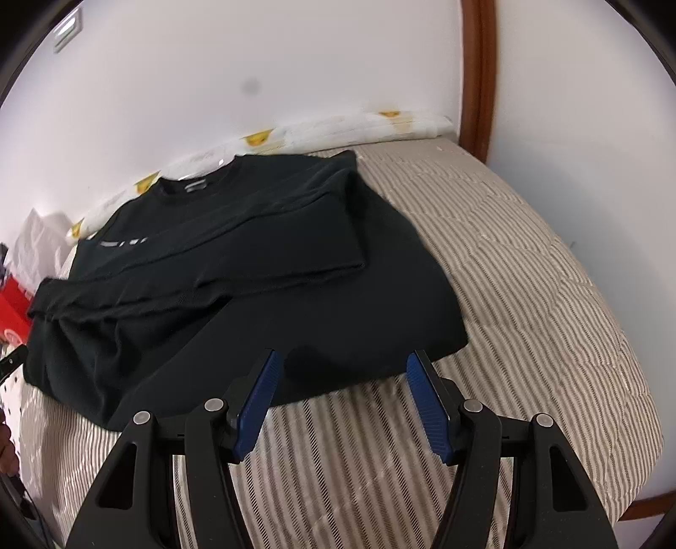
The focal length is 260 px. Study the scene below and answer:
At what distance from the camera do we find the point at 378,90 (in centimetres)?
42.0

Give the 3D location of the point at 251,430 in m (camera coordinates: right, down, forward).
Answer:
(-0.029, 0.048, 0.070)

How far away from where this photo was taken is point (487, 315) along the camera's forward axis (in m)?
0.18

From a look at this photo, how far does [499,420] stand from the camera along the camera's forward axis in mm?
61

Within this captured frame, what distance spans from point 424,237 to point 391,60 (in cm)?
41.8

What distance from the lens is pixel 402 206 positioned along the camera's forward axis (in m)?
0.28

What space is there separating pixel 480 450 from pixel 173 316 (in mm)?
191

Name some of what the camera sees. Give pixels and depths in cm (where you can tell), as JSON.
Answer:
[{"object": "black sweater", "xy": [253, 261]}, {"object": "rolled duck-print cushion", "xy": [359, 127], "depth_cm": 42.4}, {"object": "striped mattress", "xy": [528, 295], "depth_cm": 18.9}]

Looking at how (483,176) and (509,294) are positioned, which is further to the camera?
(483,176)

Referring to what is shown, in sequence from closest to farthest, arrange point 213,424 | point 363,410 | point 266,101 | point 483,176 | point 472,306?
point 213,424 → point 363,410 → point 472,306 → point 483,176 → point 266,101

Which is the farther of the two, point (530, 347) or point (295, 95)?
point (295, 95)

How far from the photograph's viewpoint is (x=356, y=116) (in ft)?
1.42

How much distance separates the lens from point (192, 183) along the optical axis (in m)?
0.36

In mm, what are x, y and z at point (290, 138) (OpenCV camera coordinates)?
(-93, -263, 423)

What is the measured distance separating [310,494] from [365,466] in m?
0.04

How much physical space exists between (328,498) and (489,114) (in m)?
0.65

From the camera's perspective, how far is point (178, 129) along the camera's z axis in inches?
14.81

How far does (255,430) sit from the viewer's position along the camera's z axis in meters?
0.07
